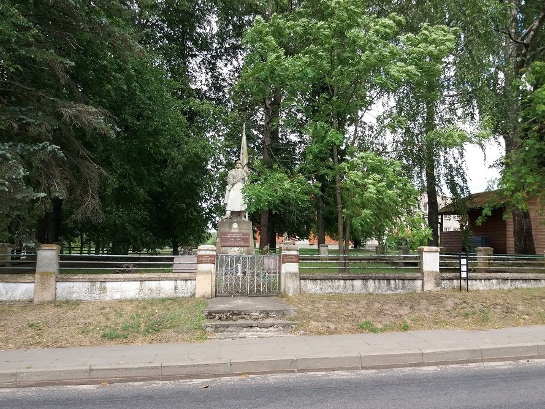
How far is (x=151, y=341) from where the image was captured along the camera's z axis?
801cm

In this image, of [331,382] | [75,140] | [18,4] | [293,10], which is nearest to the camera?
[331,382]

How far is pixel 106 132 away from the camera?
10878 mm

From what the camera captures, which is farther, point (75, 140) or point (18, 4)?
point (75, 140)

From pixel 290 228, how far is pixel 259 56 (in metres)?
18.7

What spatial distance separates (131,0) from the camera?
14.7m

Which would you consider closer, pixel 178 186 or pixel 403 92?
pixel 403 92

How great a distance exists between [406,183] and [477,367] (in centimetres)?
568

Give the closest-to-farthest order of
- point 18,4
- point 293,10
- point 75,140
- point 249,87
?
point 18,4, point 75,140, point 249,87, point 293,10

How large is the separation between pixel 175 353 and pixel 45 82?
8663 millimetres

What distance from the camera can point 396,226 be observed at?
11.5m

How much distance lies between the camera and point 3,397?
566 cm

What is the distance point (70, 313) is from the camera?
364 inches

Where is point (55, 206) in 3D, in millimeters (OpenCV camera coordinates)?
(-8791, 74, 17496)

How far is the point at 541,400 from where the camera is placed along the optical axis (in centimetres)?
523

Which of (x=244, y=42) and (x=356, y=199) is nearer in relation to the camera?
(x=356, y=199)

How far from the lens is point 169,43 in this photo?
20.8m

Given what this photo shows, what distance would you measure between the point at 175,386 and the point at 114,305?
4363 millimetres

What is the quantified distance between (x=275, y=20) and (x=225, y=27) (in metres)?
10.6

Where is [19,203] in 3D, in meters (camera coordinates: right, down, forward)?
(-5.41, -0.01, 9.24)

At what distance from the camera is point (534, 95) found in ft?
44.2

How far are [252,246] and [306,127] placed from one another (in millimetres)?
4265

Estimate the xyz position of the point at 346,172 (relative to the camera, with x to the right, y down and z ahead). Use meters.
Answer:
(2.19, -0.95, 12.69)
